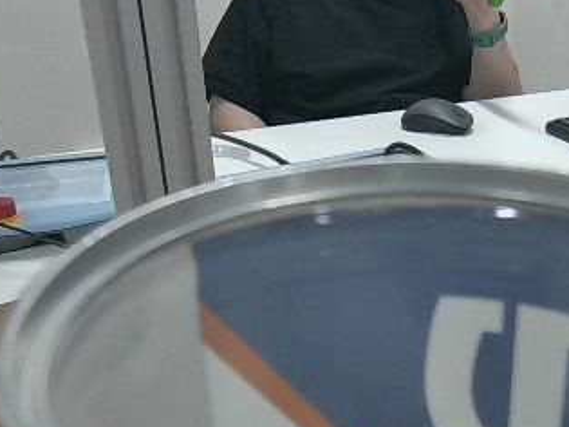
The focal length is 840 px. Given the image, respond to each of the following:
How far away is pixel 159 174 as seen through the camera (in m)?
0.528

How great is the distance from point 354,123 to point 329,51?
288 millimetres

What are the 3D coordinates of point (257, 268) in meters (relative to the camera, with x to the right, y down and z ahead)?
(-0.006, 0.012, 0.187)

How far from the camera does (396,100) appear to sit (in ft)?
4.962

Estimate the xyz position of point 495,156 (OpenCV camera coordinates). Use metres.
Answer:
(0.279, -0.076, 1.100)

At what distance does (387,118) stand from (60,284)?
1165 mm

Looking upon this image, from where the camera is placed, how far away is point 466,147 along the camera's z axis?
45.19 inches

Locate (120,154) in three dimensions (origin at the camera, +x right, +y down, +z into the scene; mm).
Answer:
(-97, -34, 520)

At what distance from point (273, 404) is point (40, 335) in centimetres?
5.2

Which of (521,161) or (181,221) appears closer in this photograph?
(181,221)

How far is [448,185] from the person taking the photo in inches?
7.98

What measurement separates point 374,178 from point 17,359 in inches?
3.67

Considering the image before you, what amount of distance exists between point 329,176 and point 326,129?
107.3 centimetres

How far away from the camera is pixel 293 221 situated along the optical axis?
193 mm

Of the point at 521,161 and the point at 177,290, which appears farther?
the point at 521,161

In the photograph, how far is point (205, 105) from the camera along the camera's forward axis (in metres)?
0.523

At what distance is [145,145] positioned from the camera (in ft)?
1.707

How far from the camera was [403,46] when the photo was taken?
60.24 inches

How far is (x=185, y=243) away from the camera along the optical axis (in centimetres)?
18.8

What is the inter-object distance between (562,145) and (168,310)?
1.046m

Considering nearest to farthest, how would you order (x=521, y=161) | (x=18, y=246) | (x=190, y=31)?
(x=190, y=31)
(x=18, y=246)
(x=521, y=161)

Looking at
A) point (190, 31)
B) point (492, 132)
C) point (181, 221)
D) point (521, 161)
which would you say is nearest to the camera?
point (181, 221)

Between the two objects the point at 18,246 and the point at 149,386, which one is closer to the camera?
the point at 149,386
